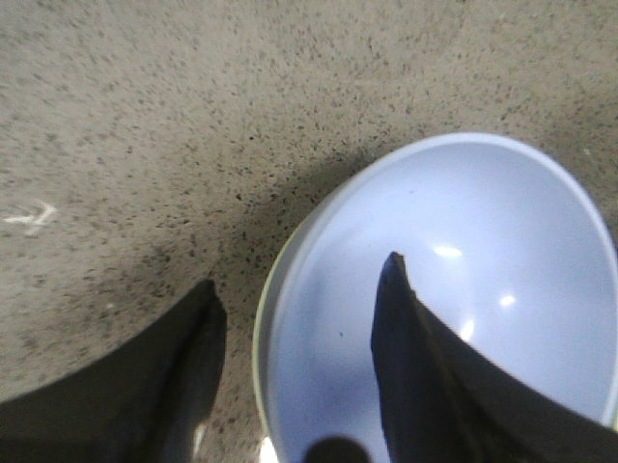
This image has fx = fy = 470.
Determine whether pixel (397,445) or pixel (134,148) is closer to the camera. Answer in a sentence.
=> Pretty sure it's pixel (397,445).
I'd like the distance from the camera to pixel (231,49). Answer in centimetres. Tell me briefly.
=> 23.5 cm.
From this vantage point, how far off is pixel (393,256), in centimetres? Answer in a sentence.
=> The camera is 12.6 cm from pixel (393,256).
